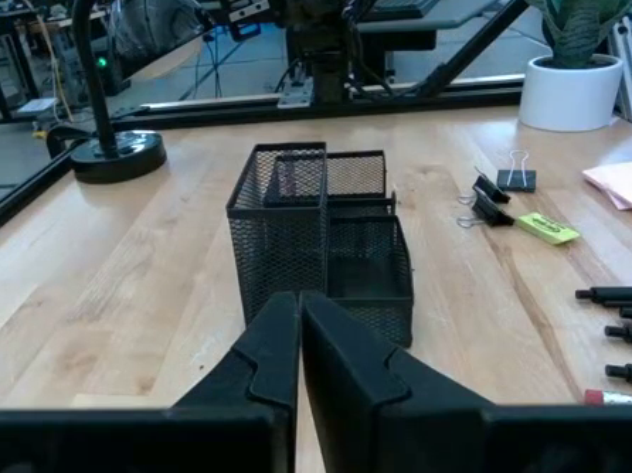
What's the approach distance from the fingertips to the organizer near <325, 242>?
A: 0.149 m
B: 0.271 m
A: 0.149 m
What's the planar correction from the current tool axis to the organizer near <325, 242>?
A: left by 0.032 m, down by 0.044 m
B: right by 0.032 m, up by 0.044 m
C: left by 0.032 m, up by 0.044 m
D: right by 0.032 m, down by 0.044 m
D: right by 0.032 m, down by 0.044 m
